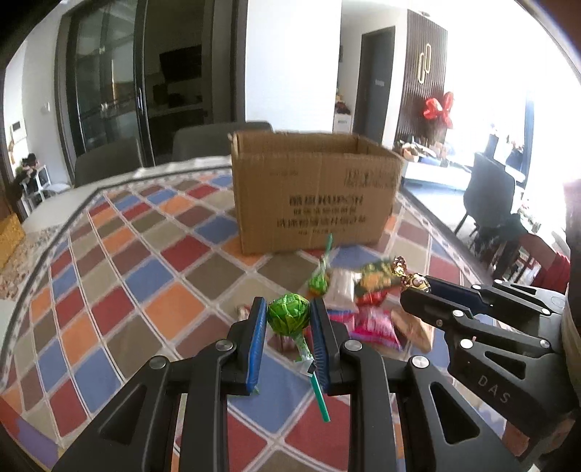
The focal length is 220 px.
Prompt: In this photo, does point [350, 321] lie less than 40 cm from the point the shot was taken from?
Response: Yes.

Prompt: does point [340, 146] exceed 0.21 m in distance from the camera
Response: Yes.

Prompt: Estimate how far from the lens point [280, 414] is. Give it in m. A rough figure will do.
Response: Approximately 0.17 m.

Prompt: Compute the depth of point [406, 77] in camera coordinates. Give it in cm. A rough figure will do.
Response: Approximately 168 cm.

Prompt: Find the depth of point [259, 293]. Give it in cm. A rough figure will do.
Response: Approximately 28 cm.

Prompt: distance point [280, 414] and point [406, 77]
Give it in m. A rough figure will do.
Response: Approximately 2.86 m.

